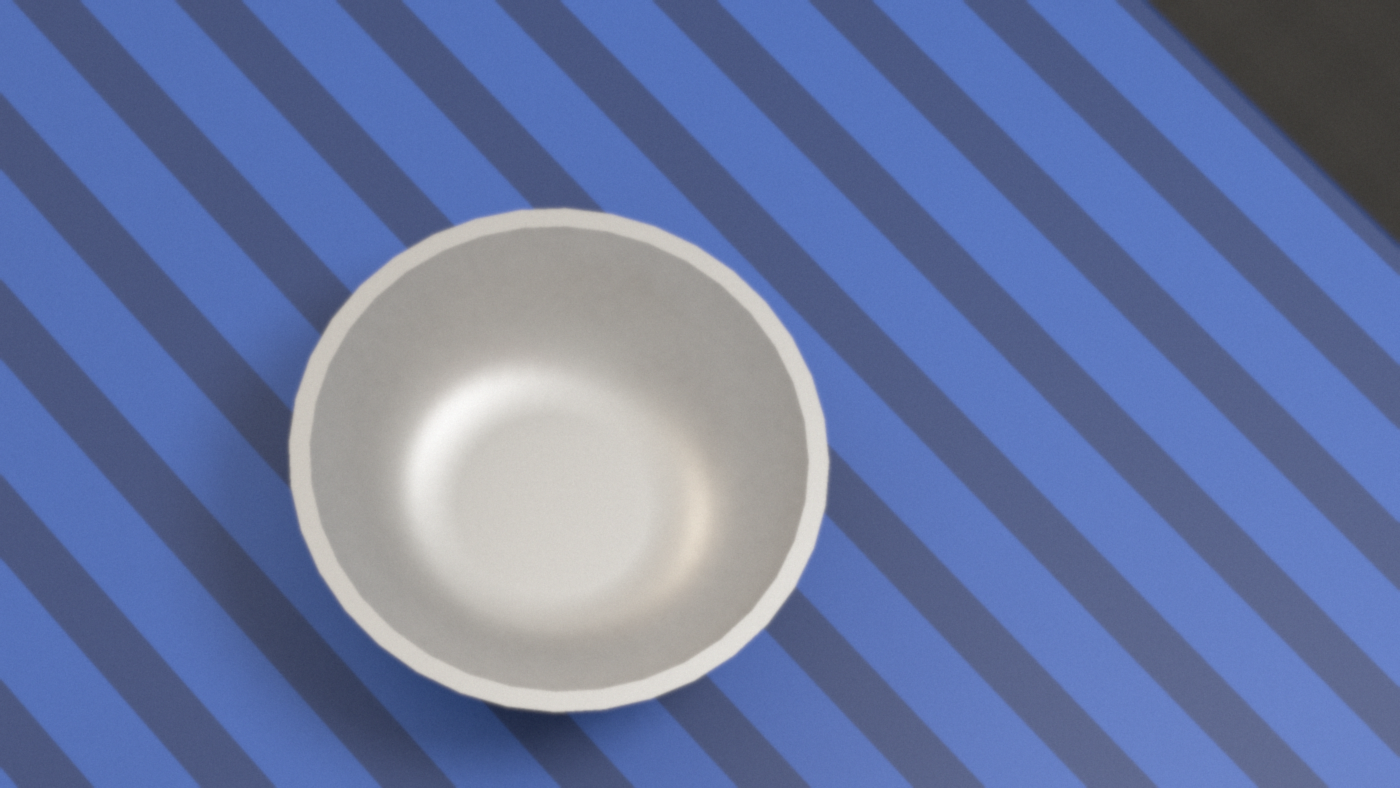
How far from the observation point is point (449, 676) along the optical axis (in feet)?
1.551

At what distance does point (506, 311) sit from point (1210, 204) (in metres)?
0.121

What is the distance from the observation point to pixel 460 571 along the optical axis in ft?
1.649

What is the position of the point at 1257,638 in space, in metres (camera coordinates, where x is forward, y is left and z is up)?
(0.515, -0.088, -0.039)

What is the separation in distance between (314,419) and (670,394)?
0.060 meters

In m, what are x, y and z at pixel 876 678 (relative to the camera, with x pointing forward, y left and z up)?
(0.507, -0.027, -0.044)

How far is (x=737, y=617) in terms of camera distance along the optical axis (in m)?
0.486

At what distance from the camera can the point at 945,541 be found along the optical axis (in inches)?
20.33

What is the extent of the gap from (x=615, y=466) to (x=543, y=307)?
0.027 metres

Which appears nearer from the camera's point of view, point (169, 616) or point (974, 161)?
point (169, 616)

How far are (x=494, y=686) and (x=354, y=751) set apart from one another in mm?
33

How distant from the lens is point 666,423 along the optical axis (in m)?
0.514

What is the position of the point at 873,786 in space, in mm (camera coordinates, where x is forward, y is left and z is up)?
(500, -27, -60)

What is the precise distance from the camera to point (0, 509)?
19.83 inches

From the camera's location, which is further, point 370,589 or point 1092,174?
point 1092,174

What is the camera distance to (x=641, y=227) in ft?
1.650

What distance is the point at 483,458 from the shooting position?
20.08 inches

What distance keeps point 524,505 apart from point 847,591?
0.052m

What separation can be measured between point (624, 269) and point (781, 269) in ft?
0.114

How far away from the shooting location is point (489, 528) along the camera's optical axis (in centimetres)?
50.6
